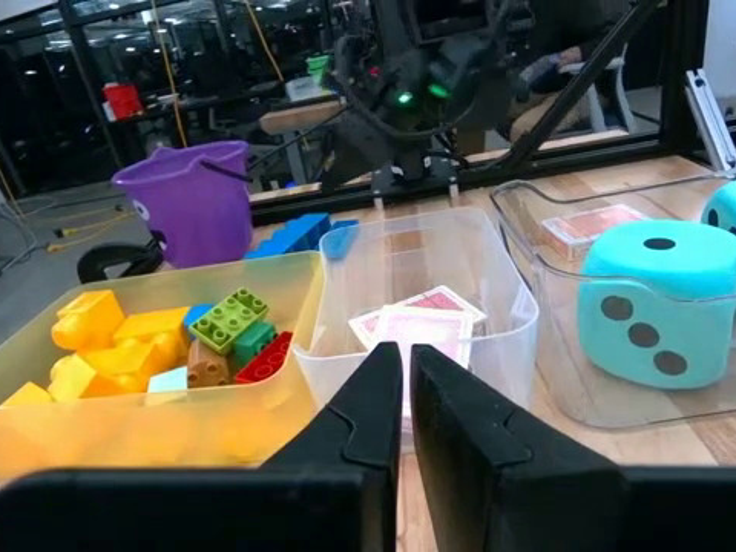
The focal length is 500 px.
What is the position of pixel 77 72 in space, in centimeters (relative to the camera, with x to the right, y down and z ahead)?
(-259.1, -181.1, 437.0)

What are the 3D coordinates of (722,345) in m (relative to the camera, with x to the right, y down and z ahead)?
(0.184, 0.036, 0.257)

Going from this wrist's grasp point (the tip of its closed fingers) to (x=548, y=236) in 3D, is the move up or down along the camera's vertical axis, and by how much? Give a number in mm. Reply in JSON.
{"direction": "up", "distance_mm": 60}

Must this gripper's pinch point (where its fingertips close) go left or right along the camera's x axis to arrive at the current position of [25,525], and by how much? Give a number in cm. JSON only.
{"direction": "left", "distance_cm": 3.4}

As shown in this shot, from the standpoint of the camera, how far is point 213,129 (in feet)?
14.394

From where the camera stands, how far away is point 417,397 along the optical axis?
0.093 m

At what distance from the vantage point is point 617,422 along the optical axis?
28.6 cm

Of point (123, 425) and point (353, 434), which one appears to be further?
point (123, 425)

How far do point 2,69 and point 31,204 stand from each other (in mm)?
1187

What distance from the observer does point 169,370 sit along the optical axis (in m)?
0.415

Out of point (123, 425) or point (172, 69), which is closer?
point (123, 425)

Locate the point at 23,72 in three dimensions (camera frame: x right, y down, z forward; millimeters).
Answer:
(-3045, -1797, 4322)

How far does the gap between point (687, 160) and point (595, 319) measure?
1.781ft

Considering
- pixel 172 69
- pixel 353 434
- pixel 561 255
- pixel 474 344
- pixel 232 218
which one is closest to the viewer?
pixel 353 434

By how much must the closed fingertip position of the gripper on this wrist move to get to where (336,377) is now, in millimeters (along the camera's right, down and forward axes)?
(-26, 35, 160)

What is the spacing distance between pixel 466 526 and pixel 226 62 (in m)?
4.748

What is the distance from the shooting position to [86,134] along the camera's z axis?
4.553 m

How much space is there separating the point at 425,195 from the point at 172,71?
4271mm

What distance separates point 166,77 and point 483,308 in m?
4.640

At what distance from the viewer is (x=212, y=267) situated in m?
0.463

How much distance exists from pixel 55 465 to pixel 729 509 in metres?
0.394

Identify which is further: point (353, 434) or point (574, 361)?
point (574, 361)

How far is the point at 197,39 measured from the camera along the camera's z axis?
4181mm

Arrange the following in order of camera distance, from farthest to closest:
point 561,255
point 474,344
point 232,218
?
1. point 232,218
2. point 561,255
3. point 474,344

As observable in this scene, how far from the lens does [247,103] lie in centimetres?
435.2

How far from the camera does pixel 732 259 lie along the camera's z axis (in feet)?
0.914

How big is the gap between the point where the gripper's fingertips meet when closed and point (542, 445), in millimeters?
48
